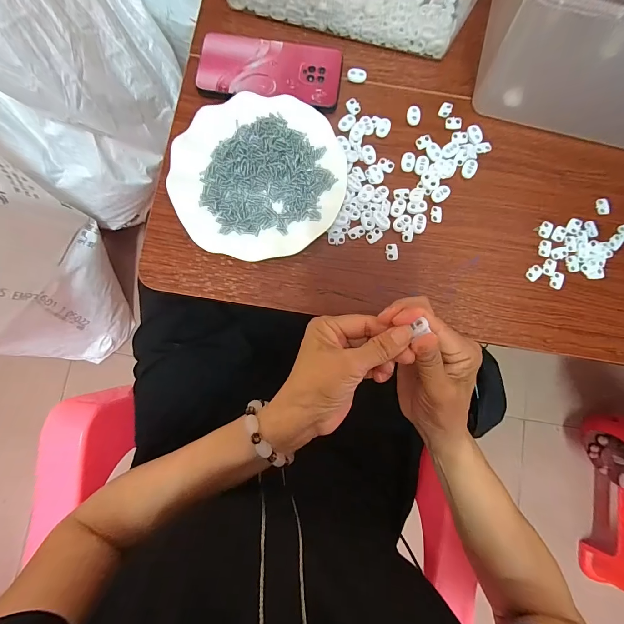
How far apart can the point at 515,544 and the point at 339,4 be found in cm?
57.5

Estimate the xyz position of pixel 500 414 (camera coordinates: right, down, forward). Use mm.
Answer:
(477, 260, 826)

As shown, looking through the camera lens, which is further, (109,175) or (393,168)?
(109,175)

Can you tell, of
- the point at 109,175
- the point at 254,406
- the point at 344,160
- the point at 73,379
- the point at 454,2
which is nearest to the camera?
the point at 254,406

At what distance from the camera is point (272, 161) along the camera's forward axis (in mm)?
360

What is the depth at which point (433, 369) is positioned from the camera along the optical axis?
25.6 centimetres

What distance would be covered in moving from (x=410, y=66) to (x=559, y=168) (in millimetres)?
221

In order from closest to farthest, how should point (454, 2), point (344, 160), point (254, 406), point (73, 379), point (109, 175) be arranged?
point (254, 406) → point (344, 160) → point (454, 2) → point (109, 175) → point (73, 379)

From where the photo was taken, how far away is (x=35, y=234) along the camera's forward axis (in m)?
0.561

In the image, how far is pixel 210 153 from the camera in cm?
36.2

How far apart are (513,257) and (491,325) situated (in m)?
0.083

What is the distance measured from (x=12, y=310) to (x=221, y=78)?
0.593m

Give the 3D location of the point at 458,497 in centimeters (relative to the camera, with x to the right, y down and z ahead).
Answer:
(13.5, 17.1, 30.0)

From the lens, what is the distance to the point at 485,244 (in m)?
0.367

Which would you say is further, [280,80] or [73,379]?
[73,379]

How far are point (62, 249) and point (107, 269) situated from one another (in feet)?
0.352

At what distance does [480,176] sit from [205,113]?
1.040 ft

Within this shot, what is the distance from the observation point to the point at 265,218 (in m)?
0.355

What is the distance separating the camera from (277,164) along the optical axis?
1.180ft

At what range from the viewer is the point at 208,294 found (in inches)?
14.05

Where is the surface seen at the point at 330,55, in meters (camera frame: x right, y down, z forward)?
(0.022, -0.300, 0.381)

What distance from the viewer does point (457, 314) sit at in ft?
1.169

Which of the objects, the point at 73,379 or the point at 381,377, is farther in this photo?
the point at 73,379
